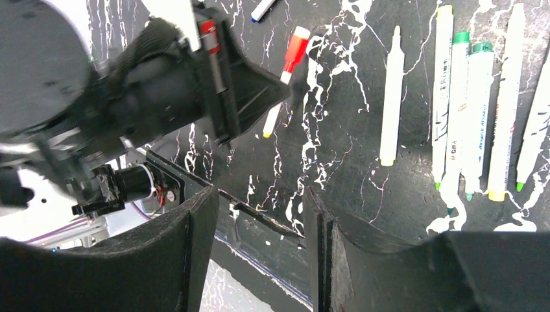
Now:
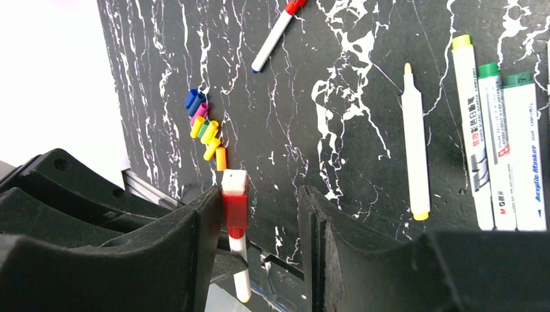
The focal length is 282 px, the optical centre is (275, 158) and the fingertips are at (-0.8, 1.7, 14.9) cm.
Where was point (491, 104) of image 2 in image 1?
[459, 67]
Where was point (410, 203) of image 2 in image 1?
[380, 152]
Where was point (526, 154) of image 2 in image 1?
[478, 110]
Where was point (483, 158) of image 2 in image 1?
[445, 113]
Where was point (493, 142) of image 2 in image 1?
[456, 99]
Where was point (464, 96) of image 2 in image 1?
[439, 58]
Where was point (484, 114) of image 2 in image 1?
[452, 75]
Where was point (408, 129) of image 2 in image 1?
[389, 86]
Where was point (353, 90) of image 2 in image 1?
[346, 47]
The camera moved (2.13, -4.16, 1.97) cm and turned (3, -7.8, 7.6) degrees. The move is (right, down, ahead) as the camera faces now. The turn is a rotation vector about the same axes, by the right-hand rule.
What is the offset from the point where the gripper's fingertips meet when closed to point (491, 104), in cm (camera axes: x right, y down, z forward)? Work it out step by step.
In image 1: (459, 67)
Lens distortion: small
Without the rotation = (459, 67) rotated by (-3, 7.8, -7.6) degrees = (500, 47)
Parallax in y = 47 - 104 = -57 px
Pixels from centre = 47 - 158 = -111 px
Depth = (focal length × move down - pixels from centre × move ahead) / parallax = (282 × (-4.16) - (-111) × 1.97) / (-57) = (-1173.12 - (-218.67)) / (-57) = -954.45 / (-57) = 16.7 cm
Right of the camera ≈ 13.0 cm
Down from the camera ≈ -3.2 cm
Offset = (right, down, depth) - fingertips = (13.0, -3.2, 16.7) - (-0.8, 1.7, 14.9) = (13.8, -4.9, 1.8) cm
Between the fingers? no
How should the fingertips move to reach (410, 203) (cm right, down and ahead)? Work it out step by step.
In image 1: (380, 152)
Lens distortion: small
Without the rotation = (380, 152) rotated by (-3, 7.8, -7.6) degrees = (425, 149)
Parallax in y = 149 - 203 = -54 px
Pixels from centre = 149 - 158 = -9 px
Depth = (focal length × move down - pixels from centre × move ahead) / parallax = (282 × (-4.16) - (-9) × 1.97) / (-54) = (-1173.12 - (-17.73)) / (-54) = -1155.39 / (-54) = 21.4 cm
Right of the camera = (x - centre x) × depth / focal length = (410 - 275) × 21.4 / 282 = 10.2 cm
Down from the camera = (y - centre y) × depth / focal length = (203 - 158) × 21.4 / 282 = 3.4 cm
Offset = (right, down, depth) - fingertips = (10.2, 3.4, 21.4) - (-0.8, 1.7, 14.9) = (11.0, 1.7, 6.5) cm
Between the fingers? no
